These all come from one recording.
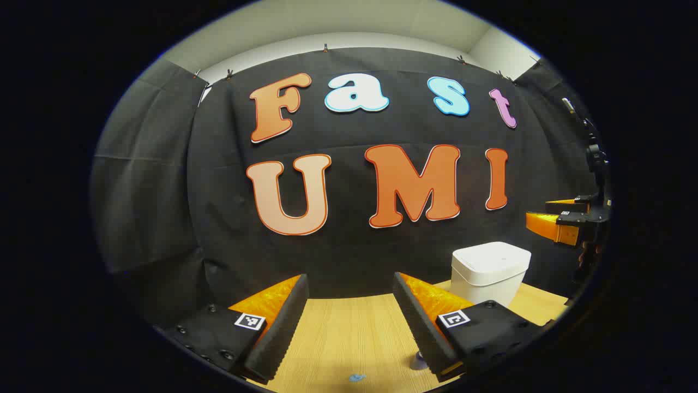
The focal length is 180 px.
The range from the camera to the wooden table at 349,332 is 36.5 centimetres.
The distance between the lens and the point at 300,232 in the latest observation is 55.5 centimetres.
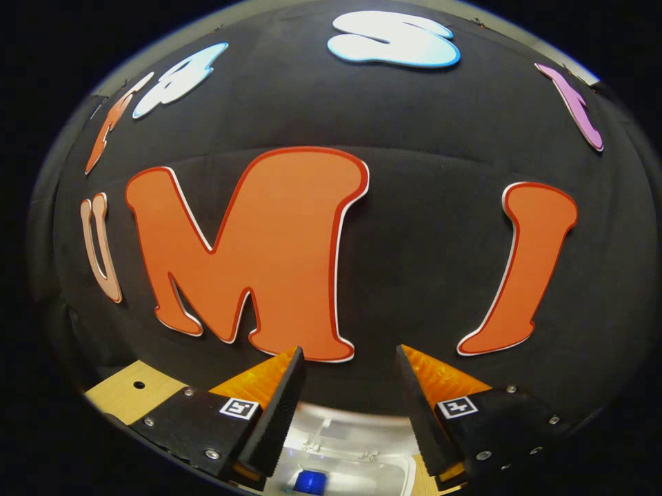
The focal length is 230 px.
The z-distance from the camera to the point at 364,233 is 20.8 centimetres.
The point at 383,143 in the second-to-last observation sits 53.4 centimetres from the camera.
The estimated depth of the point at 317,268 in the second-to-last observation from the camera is 55.8 centimetres.
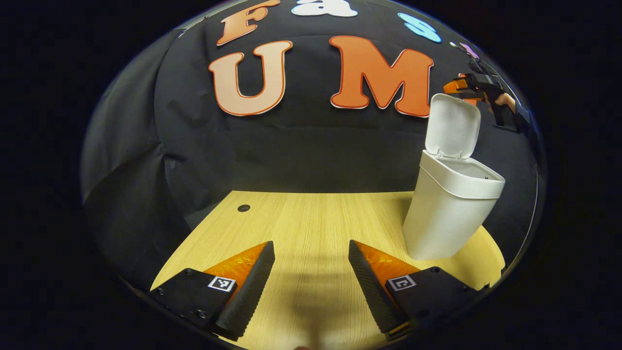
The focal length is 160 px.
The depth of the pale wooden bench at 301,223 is 44.1 centimetres.
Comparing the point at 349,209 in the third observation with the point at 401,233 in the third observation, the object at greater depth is the point at 349,209 in the third observation.
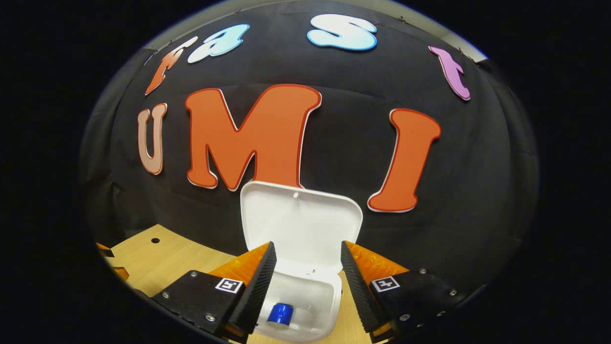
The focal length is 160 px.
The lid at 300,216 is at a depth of 21.1 centimetres.
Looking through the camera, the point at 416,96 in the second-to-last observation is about 35.0 centimetres away.
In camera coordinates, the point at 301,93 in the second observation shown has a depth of 17.5 centimetres.
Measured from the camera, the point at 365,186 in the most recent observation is 34.0 centimetres away.
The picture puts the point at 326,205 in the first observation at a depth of 55.2 centimetres.
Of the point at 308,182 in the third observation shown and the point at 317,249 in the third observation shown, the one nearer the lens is the point at 317,249 in the third observation shown.
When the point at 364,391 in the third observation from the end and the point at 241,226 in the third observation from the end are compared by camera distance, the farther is the point at 364,391 in the third observation from the end.
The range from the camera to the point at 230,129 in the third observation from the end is 19.0 centimetres.
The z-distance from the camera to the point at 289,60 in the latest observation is 25.2 centimetres.
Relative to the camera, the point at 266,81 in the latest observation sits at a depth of 26.8 centimetres.
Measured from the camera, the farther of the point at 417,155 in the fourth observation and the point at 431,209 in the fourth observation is the point at 431,209 in the fourth observation.
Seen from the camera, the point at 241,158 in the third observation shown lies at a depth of 52.6 centimetres.
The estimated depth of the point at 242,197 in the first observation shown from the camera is 56.8 centimetres.
